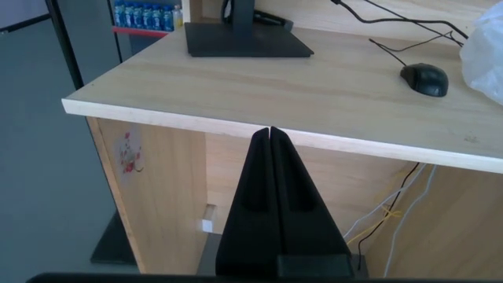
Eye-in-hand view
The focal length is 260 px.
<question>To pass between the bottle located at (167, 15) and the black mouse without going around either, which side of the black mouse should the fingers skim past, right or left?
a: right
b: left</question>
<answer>b: left</answer>
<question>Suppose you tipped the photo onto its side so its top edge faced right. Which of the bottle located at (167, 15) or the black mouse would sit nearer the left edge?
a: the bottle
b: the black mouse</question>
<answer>b: the black mouse</answer>
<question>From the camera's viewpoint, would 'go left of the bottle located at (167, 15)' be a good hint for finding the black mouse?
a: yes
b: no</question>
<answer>b: no</answer>
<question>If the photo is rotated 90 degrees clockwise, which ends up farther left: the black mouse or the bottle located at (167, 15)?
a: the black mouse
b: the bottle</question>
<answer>a: the black mouse</answer>
